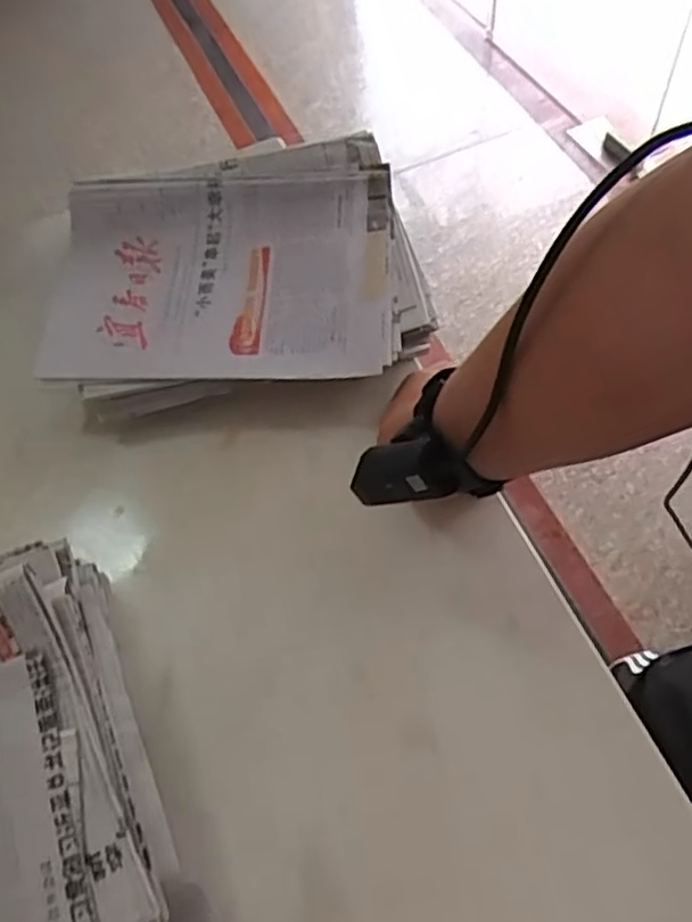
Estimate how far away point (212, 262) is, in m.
0.59
